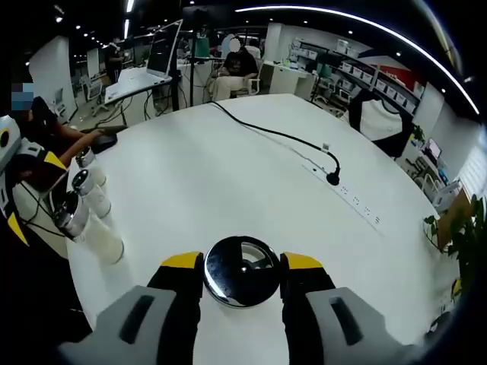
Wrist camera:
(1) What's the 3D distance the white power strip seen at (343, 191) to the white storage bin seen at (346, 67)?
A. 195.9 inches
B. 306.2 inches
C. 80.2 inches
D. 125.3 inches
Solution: A
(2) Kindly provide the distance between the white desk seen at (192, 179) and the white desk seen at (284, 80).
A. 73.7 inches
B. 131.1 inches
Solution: B
